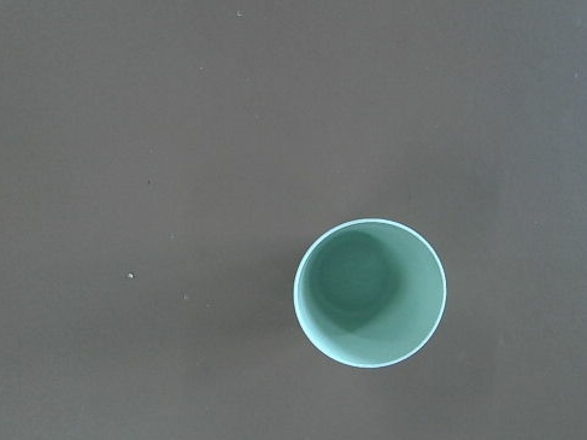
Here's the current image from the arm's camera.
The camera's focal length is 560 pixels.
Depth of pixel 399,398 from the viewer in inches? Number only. 14.2
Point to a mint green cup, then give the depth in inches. 369,292, 14.1 in
